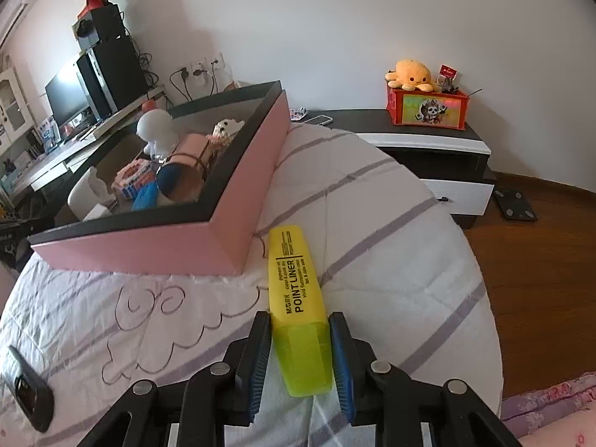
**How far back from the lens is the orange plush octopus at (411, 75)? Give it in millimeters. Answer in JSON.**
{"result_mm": 730}

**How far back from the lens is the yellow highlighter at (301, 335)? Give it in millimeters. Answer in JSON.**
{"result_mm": 99}

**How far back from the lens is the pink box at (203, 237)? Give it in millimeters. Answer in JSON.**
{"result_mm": 133}

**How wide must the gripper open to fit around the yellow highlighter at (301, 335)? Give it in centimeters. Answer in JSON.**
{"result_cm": 2.3}

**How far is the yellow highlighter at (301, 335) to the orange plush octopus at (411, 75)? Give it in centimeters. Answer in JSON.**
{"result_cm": 103.6}

